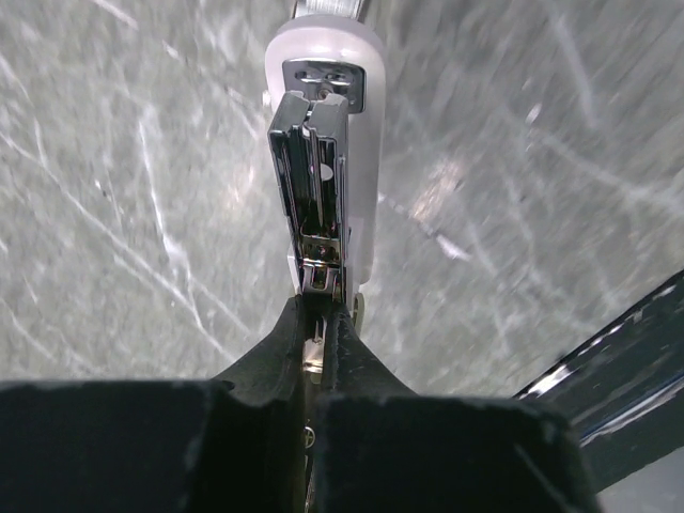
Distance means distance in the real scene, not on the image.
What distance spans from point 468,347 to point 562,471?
0.277 meters

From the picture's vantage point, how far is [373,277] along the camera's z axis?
0.899 feet

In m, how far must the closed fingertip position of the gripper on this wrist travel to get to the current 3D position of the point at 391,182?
0.119

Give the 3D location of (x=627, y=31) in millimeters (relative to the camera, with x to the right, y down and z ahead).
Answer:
(136, -107, 195)

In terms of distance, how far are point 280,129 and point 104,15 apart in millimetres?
203

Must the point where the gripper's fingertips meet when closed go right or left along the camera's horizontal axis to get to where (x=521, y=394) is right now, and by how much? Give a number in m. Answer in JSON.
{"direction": "right", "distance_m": 0.020}

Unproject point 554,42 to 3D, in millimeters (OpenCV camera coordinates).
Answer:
(104, -105, 201)

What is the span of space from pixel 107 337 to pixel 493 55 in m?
0.332

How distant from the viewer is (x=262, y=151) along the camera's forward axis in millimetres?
244

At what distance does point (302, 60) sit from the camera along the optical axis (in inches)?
3.86

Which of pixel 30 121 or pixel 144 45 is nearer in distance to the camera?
pixel 144 45

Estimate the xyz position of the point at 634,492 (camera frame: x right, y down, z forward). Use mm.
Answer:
(237, 188, 335)

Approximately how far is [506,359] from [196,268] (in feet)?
0.740

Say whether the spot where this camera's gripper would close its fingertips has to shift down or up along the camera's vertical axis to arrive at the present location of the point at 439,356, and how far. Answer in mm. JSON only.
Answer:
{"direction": "down", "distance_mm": 52}

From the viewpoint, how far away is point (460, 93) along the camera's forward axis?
0.217 m

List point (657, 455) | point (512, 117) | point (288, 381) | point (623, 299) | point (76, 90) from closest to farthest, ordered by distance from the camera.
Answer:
point (288, 381) < point (512, 117) < point (76, 90) < point (623, 299) < point (657, 455)

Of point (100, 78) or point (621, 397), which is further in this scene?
point (621, 397)

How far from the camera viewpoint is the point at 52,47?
0.758ft

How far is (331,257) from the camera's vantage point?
4.89 inches

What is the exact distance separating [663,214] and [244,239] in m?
0.248

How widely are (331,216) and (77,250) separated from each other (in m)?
0.262

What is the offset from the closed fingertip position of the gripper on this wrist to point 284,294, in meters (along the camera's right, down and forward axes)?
(-0.033, 0.007, 0.141)

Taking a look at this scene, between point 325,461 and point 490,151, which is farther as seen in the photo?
point 490,151

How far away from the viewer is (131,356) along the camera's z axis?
337 mm

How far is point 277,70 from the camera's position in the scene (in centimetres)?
10.3

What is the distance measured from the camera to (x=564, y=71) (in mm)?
206

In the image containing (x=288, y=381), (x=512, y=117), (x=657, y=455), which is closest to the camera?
(x=288, y=381)
